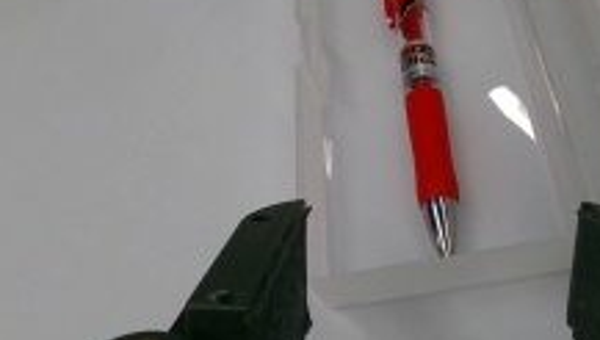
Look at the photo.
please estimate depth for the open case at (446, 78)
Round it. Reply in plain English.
It's roughly 19 cm from the lens.
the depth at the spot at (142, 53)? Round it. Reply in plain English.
Close to 25 cm.
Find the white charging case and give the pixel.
I don't see a white charging case.
